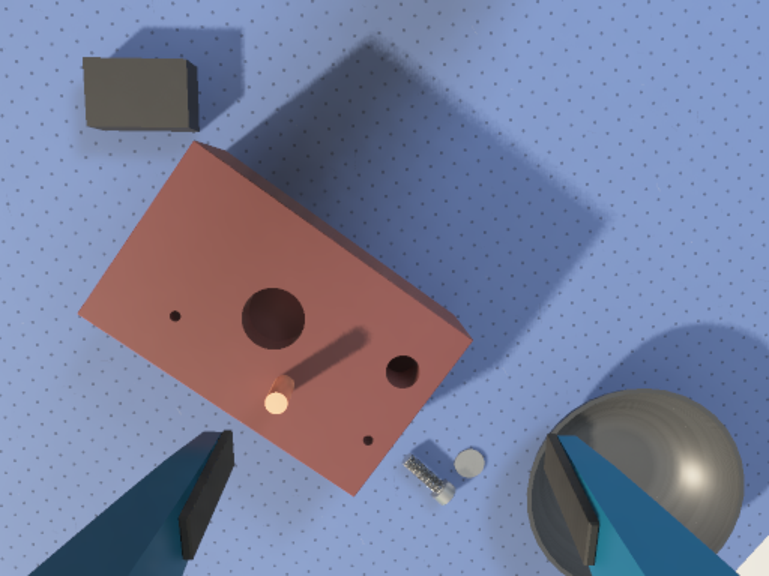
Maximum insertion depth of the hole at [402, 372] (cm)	3
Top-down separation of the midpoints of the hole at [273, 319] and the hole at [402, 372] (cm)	8
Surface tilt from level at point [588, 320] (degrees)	0
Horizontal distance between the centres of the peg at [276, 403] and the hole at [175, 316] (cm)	7
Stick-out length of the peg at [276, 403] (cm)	3
